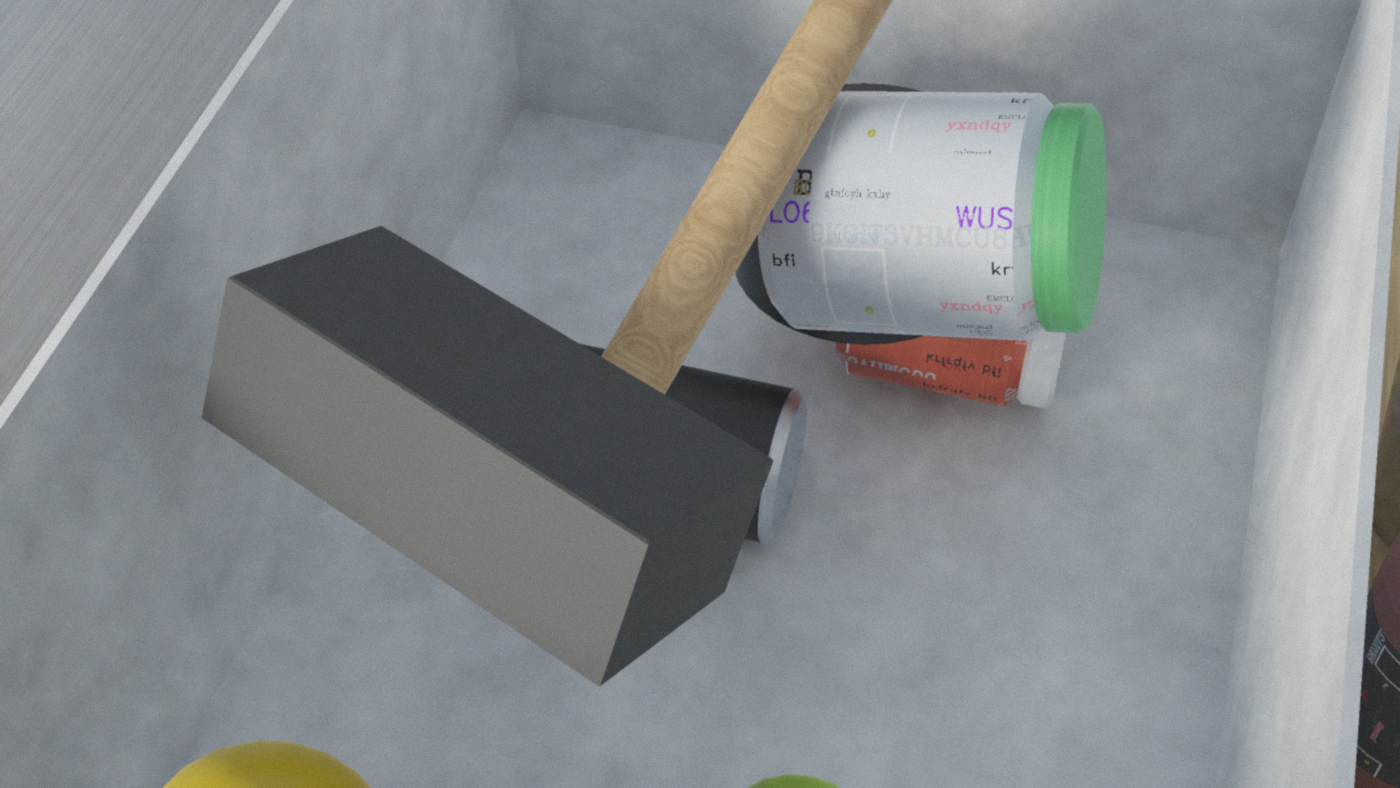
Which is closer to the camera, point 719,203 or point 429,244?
point 719,203

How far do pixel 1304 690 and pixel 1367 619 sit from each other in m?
0.133

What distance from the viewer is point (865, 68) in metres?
0.878

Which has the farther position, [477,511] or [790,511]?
[790,511]

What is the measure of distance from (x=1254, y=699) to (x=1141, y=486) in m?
0.165

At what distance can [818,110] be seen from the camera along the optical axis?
0.638 m

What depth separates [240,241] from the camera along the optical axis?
2.222ft

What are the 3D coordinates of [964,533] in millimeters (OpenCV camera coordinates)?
(113, 60, 784)

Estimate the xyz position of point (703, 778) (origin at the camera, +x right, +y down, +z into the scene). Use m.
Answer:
(0.001, 0.149, 0.711)

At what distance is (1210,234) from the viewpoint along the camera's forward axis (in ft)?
2.935

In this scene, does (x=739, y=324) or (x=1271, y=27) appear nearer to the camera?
(x=1271, y=27)

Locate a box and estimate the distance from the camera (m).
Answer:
(484, 445), 0.533 m

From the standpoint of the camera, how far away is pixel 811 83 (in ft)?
2.086

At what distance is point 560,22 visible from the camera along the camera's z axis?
2.989 ft

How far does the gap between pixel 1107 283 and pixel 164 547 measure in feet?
1.495

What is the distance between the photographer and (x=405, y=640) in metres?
0.754

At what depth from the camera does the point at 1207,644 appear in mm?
746

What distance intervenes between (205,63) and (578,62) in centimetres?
23.7
